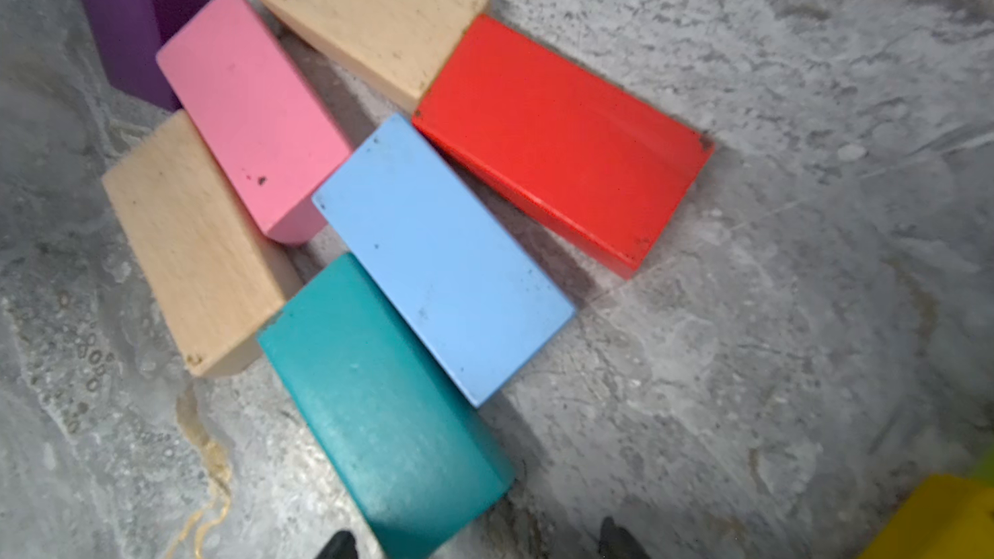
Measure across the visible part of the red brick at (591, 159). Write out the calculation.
True span ≈ 6.0 cm
Opposite edges: (445, 64), (674, 213)
Span in pixels = √((674 - 445)² + (213 - 64)²) = 273 px
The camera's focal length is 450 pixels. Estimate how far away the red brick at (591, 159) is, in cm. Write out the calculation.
Depth = focal length × true span / span in pixels = 450 × 6.0 / 273 = 9.9 cm
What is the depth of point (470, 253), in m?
0.097
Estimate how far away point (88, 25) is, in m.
0.141
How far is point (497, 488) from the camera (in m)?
0.088
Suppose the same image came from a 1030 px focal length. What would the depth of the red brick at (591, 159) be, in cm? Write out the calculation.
Depth = focal length × true span / span in pixels = 1030 × 6.0 / 273 = 22.6 cm
